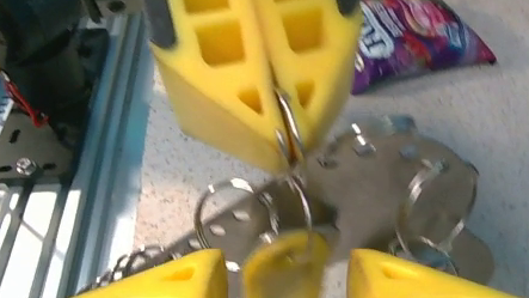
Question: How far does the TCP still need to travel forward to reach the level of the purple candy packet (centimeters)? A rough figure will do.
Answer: 39 centimetres

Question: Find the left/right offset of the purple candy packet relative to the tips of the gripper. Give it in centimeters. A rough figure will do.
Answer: right by 14 centimetres

